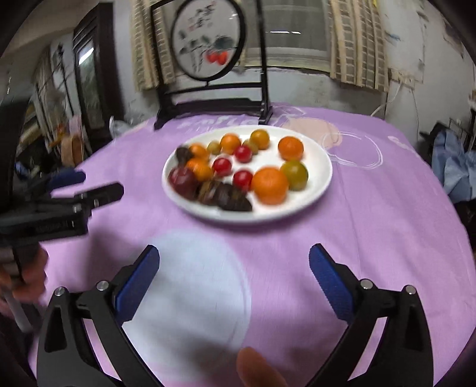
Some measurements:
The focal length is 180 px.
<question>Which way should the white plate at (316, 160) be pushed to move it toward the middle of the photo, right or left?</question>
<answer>Left</answer>
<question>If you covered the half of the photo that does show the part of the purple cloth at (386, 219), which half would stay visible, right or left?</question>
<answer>Left</answer>
